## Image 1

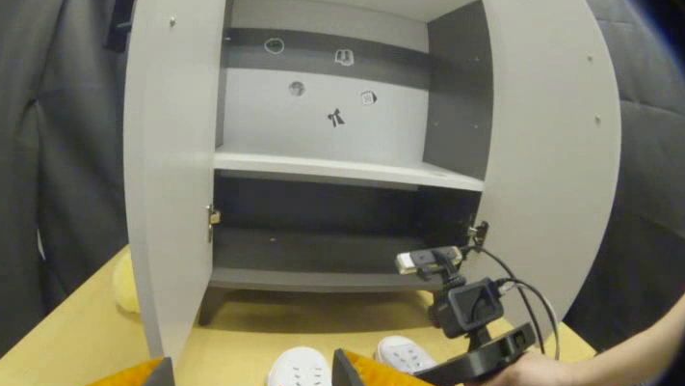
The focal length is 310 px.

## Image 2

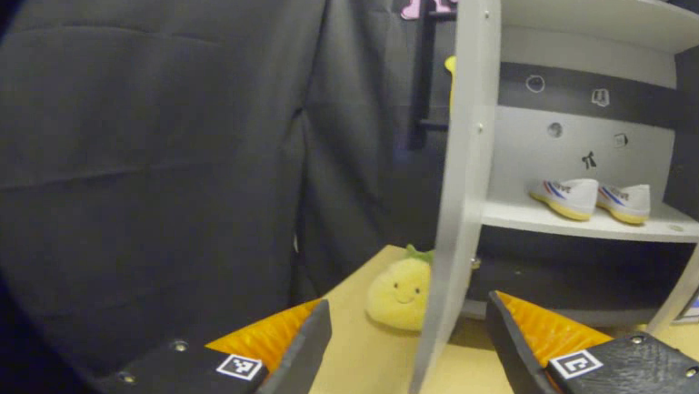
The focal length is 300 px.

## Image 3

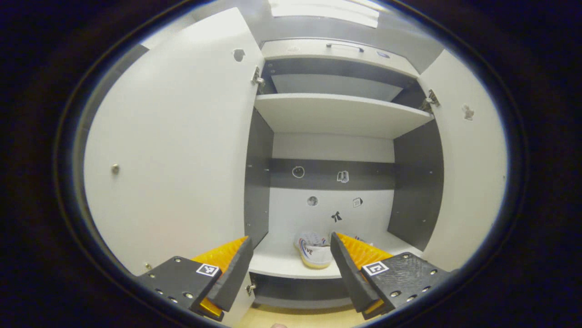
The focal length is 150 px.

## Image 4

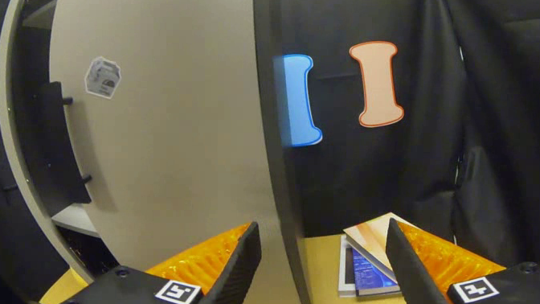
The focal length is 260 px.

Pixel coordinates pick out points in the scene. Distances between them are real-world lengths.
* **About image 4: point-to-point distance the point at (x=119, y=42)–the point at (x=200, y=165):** 0.172 meters
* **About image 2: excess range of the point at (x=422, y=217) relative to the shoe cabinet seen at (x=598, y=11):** 0.789 meters
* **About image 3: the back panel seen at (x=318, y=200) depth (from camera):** 0.512 meters
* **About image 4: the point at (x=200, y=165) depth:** 0.269 meters
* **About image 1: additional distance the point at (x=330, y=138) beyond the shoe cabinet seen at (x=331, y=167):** 0.260 meters
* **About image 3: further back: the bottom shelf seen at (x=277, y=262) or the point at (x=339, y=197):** the point at (x=339, y=197)
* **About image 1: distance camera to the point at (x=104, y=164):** 0.621 meters
